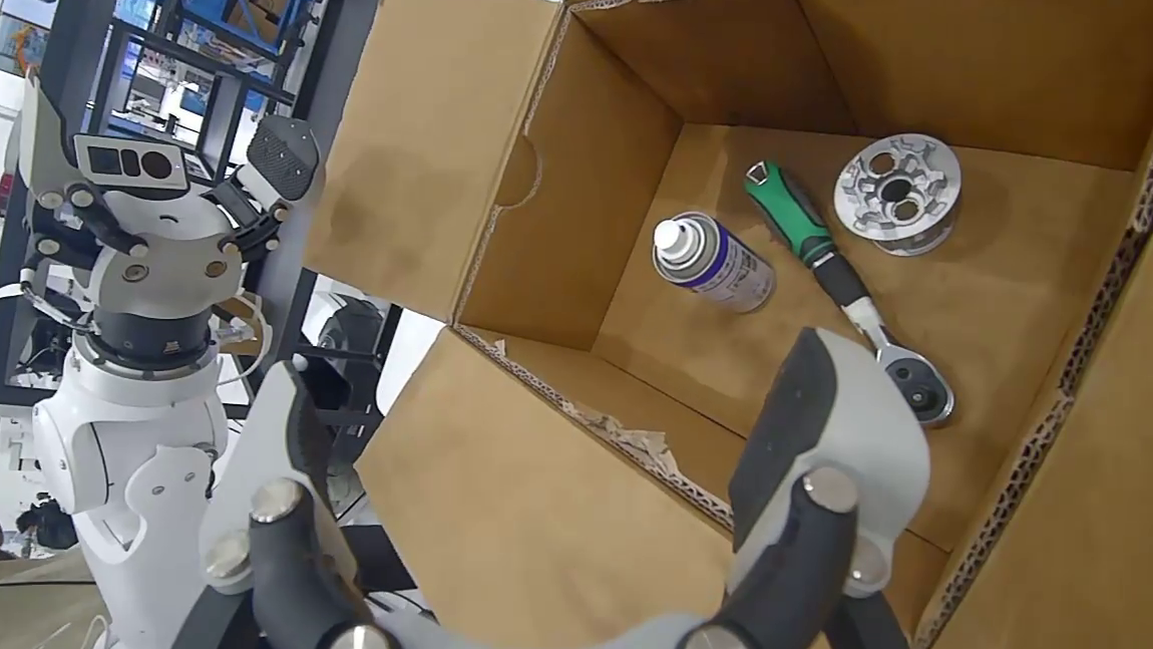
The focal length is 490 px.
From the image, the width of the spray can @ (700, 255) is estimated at 4.0cm.
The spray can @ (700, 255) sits 27.6cm from the camera.
